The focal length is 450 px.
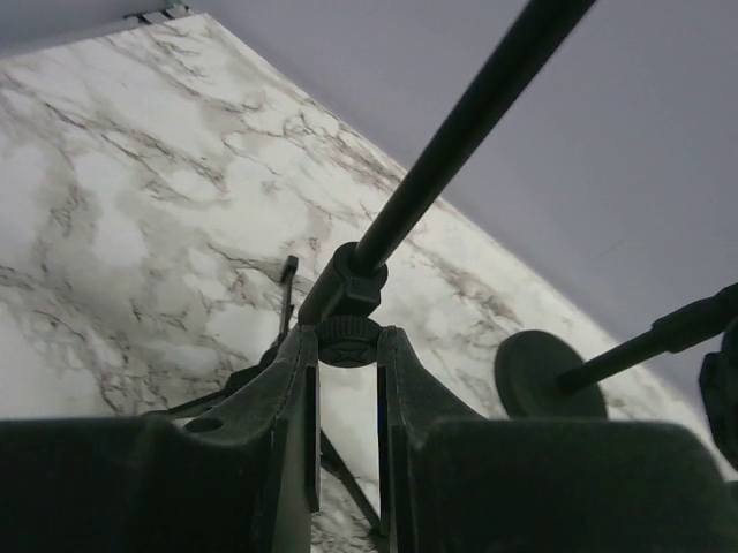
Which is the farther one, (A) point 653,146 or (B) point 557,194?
(B) point 557,194

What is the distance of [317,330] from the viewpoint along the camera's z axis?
136 mm

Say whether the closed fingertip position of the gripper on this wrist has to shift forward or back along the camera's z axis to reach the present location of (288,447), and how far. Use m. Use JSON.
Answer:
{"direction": "back", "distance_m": 0.066}

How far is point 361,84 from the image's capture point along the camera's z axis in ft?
1.462

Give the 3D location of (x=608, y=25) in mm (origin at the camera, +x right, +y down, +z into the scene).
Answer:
(176, -189, 334)

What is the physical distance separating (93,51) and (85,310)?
0.237 metres

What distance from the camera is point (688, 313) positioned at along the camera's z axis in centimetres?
28.1

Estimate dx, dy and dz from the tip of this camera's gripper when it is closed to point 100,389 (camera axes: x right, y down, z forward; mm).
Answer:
(-135, 38, 84)

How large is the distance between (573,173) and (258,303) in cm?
29.9

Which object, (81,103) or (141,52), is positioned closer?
(81,103)

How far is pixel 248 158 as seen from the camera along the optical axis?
0.372 metres

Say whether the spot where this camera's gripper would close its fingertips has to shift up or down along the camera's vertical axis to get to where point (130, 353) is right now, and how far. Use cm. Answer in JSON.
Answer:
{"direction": "down", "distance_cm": 2.2}

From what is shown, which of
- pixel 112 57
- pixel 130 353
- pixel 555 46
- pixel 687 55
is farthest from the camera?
pixel 112 57

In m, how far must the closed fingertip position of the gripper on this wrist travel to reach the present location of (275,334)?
0.159

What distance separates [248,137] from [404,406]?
0.354m

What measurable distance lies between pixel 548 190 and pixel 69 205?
0.386 m

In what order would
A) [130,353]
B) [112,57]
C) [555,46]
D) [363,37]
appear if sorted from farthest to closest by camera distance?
[363,37] > [112,57] > [130,353] > [555,46]

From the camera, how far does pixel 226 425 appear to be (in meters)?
0.071

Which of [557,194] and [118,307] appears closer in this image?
[118,307]

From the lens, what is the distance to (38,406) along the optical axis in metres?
0.217

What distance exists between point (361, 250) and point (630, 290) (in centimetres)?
40.4

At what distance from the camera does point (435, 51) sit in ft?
1.306

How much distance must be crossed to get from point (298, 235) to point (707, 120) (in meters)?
0.325

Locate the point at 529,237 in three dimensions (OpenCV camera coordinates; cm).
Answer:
(16.1, -4.2, 46.2)

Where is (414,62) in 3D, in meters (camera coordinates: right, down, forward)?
(0.039, -0.198, 0.412)

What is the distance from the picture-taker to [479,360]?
1.202 ft

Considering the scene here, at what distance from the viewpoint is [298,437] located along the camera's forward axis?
0.094 meters
